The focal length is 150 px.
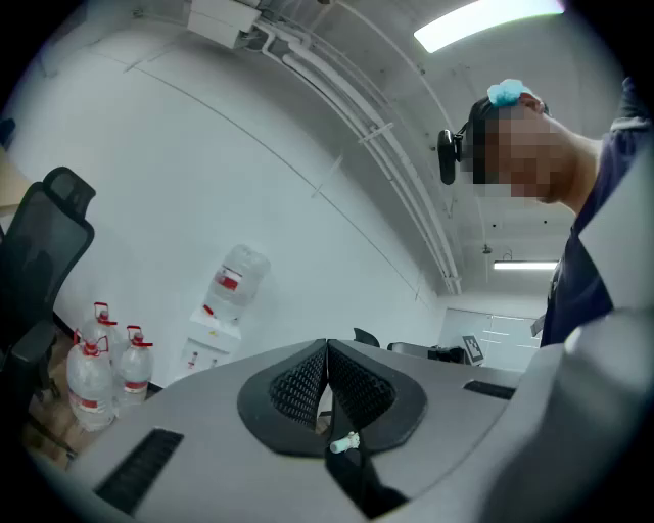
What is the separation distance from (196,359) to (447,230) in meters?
3.475

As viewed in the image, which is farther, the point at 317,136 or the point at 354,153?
the point at 354,153

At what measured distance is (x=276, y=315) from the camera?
1.145m

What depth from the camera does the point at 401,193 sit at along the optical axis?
1.595 meters

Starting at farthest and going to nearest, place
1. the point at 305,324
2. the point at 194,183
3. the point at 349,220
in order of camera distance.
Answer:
the point at 349,220 > the point at 305,324 > the point at 194,183

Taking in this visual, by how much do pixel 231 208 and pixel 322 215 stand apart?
2.567 ft

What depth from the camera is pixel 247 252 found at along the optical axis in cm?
82.3

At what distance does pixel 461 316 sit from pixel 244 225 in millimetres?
4190

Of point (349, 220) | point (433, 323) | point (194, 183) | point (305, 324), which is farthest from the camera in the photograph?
point (433, 323)

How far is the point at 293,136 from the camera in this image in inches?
48.45

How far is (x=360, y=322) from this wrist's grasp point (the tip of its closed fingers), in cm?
170.6

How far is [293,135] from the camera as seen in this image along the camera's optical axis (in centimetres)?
123.1

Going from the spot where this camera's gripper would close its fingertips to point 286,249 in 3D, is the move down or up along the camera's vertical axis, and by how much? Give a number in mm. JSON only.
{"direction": "up", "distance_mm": 164}

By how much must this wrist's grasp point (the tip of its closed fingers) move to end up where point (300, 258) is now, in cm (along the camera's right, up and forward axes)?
(-21.4, 9.2, 117.1)

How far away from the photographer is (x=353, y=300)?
5.256 ft

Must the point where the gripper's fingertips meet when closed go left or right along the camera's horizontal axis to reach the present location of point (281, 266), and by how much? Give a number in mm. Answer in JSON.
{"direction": "left", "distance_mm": 353}

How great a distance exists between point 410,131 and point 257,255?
2.344 m

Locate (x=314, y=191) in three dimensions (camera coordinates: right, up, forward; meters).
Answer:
(-0.105, 0.675, 1.360)

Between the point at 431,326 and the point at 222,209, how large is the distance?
4306 mm

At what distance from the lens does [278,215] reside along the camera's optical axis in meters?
1.173

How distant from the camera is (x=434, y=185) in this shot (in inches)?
72.95

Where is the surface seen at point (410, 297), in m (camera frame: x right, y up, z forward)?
(1.421, -0.575, 2.361)

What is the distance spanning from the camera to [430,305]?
2967 millimetres

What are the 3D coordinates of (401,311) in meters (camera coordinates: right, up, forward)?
(1.164, -0.733, 2.178)

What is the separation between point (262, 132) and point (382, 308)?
2.345m

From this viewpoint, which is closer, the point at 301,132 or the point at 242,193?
the point at 242,193

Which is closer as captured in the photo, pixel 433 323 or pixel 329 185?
pixel 329 185
